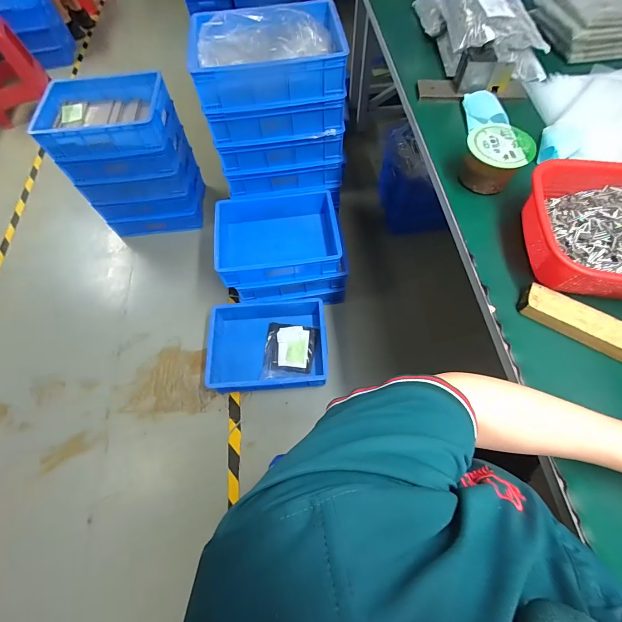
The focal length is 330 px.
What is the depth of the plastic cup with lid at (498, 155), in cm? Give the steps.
Edges: (463, 159), (534, 159)
Real size: about 11.7 cm
Apparent size = 534 - 463 = 71 px
Distance from the camera = focal length * real size / apparent size = 330 * 11.7 / 71 = 54.4 cm
